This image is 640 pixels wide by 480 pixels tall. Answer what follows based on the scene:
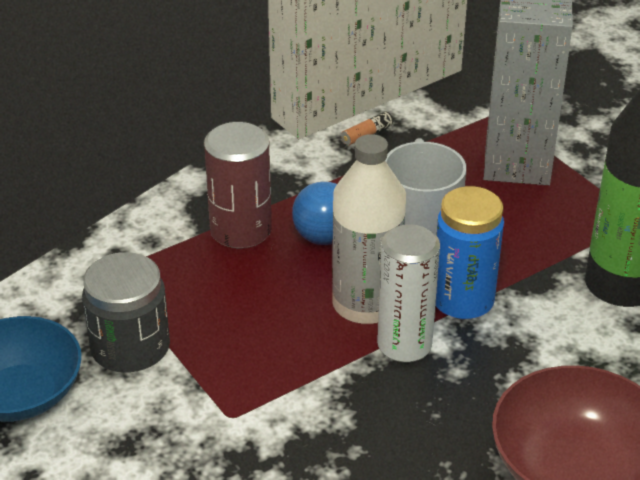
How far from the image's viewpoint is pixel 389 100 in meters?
1.608

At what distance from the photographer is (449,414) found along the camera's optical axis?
1218 mm

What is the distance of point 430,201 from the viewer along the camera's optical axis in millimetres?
1346

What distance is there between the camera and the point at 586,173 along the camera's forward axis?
1499 mm

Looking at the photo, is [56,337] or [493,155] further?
[493,155]

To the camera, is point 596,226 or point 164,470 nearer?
point 164,470

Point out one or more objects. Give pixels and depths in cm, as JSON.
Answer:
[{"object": "box", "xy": [527, 89], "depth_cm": 140.4}, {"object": "ball", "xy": [315, 213], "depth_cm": 135.8}]

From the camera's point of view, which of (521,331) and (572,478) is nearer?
(572,478)

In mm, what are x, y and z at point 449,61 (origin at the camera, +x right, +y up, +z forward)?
(160, 221, 1638)

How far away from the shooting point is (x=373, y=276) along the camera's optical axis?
127.0cm

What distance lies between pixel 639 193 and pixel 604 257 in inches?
3.64

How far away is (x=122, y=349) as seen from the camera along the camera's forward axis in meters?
1.230

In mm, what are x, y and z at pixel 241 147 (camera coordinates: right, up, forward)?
(-79, 93, 1329)

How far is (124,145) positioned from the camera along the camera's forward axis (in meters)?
2.933

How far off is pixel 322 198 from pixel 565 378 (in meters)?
0.319

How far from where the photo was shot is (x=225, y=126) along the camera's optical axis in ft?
4.452

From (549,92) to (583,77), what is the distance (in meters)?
0.267

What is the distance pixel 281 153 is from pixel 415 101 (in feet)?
0.634
